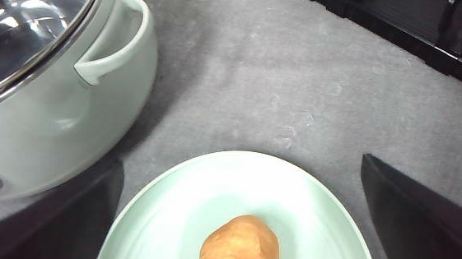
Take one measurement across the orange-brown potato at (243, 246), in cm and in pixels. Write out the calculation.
Physical size ≈ 5.1 cm
Endpoints: (203, 246), (278, 246)
Size in the image = 278 − 203 = 75 px
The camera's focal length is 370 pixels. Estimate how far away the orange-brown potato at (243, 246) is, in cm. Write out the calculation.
Depth = focal length × physical size ÷ size in the image = 370 × 5.1 ÷ 75 = 25.2 cm
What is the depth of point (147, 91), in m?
0.340
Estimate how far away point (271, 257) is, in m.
0.243
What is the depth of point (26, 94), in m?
0.239
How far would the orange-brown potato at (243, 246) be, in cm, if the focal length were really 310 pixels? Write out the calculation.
Depth = focal length × physical size ÷ size in the image = 310 × 5.1 ÷ 75 = 21.1 cm
